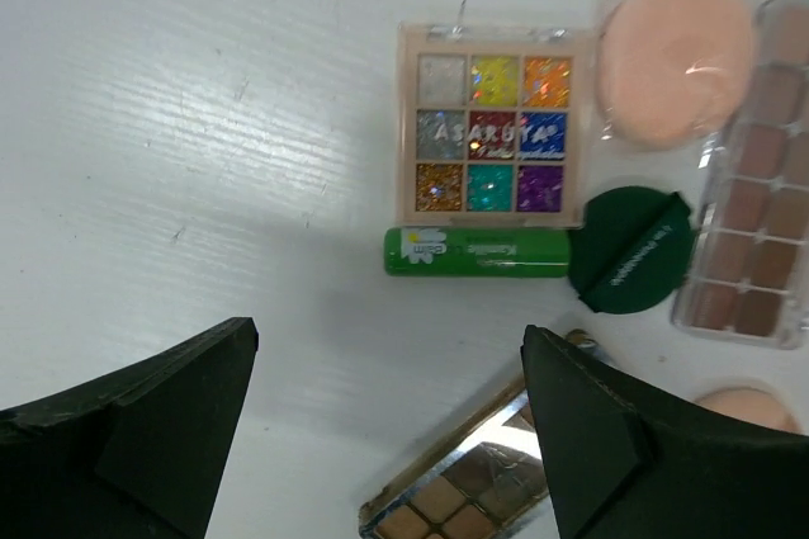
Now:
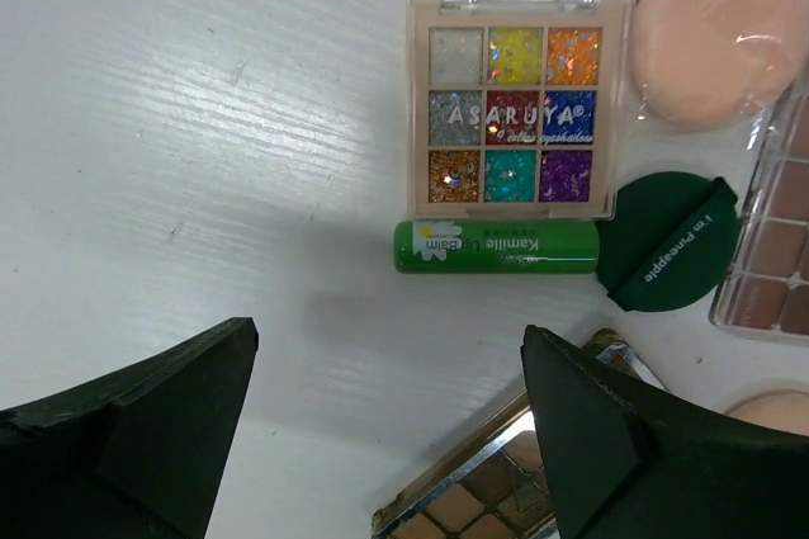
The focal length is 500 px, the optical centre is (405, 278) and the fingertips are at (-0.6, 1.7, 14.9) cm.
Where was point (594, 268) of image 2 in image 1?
[566, 272]
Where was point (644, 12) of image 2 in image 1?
[608, 45]
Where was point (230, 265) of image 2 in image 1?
[229, 268]
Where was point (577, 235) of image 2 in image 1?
[551, 242]
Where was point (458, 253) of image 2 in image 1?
[443, 257]
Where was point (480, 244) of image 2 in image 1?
[463, 249]
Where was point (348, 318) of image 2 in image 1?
[340, 319]
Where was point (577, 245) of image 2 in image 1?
[551, 251]
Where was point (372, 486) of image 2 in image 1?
[360, 479]
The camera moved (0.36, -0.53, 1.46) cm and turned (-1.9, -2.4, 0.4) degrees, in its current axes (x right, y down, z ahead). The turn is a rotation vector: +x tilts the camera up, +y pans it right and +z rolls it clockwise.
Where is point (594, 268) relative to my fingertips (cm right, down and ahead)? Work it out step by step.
Same point in image 1: (566, 272)
Lens distortion: small
Corrected for the turn = (566, 272) rotated by (1.9, 2.4, -0.4) degrees = (590, 254)
Disparity in y = 254 - 268 = -14 px
Pixels from centre = 254 - 278 = -24 px
Depth = (focal length * move down - pixels from centre * move ahead) / disparity = (500 * (-0.53) - (-24) * 1.46) / (-14) = (-265 - (-35.04)) / (-14) = -229.96 / (-14) = 16.4 cm
Right of the camera = (x - centre x) * depth / focal length = (594 - 405) * 16.4 / 500 = 6.2 cm
Down from the camera = (y - centre y) * depth / focal length = (268 - 278) * 16.4 / 500 = -0.3 cm
Offset = (right, down, depth) - fingertips = (6.2, -0.3, 16.4) - (-0.6, 1.7, 14.9) = (6.8, -2.0, 1.5) cm
Between the fingers? no
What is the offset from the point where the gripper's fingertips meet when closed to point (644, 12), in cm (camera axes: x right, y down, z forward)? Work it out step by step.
Same point in image 1: (608, 45)
Lens distortion: small
Corrected for the turn = (608, 45) rotated by (1.9, 2.4, -0.4) degrees = (635, 18)
Disparity in x = 635 - 644 = -9 px, too small to triangulate
Estimated depth ~ 16.0 cm
Right of the camera ~ 7.8 cm
Down from the camera ~ -8.7 cm
Offset = (right, down, depth) - fingertips = (7.8, -8.7, 16.0) - (-0.6, 1.7, 14.9) = (8.4, -10.4, 1.1) cm
Between the fingers? no
